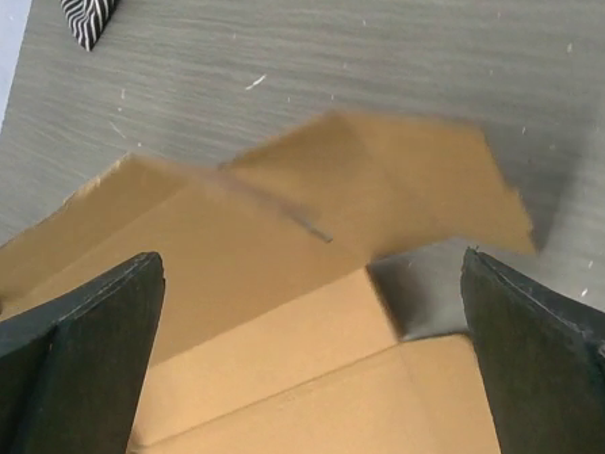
Under 20 cm from my fingertips to the box at pixel x=284, y=403?
a: Yes b: No
b
